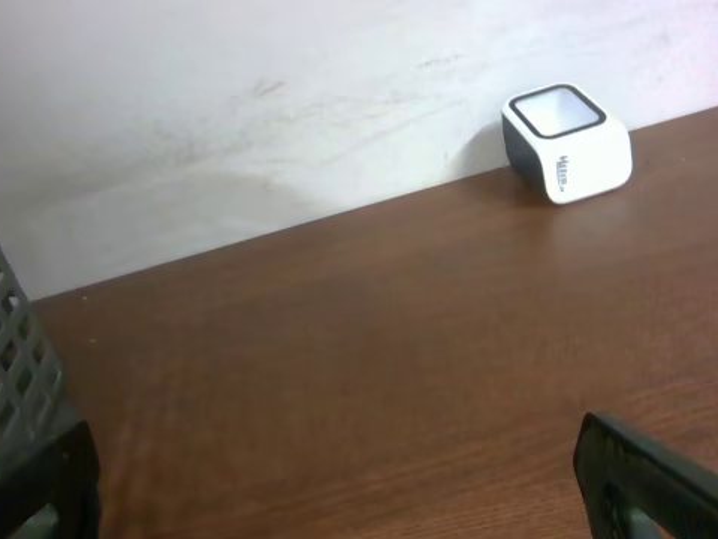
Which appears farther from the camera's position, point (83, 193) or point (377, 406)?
point (83, 193)

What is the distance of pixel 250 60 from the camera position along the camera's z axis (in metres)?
0.54

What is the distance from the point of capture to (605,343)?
33.3 cm

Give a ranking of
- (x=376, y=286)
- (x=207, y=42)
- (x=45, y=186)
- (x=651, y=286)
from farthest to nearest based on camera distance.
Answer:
(x=45, y=186) → (x=207, y=42) → (x=376, y=286) → (x=651, y=286)

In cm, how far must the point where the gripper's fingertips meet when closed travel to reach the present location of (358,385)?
26.9

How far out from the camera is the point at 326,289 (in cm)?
48.6

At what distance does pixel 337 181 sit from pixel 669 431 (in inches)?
17.81

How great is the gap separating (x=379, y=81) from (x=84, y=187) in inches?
15.28

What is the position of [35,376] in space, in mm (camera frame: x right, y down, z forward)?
(-243, 80, 352)

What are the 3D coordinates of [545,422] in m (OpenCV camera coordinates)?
(0.110, 0.091, 0.292)

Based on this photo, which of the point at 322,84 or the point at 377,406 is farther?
the point at 322,84

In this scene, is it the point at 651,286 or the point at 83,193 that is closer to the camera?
the point at 651,286

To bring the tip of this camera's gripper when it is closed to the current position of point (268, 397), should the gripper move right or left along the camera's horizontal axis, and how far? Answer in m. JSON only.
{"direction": "left", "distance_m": 0.065}

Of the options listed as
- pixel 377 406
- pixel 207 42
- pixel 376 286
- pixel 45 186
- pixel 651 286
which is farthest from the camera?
pixel 45 186

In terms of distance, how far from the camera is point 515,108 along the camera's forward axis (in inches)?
21.18

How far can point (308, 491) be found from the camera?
29.1cm

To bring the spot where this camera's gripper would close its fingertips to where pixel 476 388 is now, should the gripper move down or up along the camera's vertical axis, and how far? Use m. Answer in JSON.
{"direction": "down", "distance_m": 0.046}

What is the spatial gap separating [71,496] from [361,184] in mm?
565

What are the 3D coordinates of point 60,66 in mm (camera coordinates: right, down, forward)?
(-336, -228, 528)

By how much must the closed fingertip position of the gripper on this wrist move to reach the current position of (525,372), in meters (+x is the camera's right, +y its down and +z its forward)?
(0.117, 0.035, 0.235)

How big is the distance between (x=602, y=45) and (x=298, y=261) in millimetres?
431

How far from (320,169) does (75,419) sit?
0.38 meters

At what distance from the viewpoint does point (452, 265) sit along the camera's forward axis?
0.46 meters

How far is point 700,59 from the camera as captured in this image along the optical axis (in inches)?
23.14

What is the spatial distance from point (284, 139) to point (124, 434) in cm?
37.2

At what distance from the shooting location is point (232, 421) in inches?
14.11

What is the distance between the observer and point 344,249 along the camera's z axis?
1.809 feet
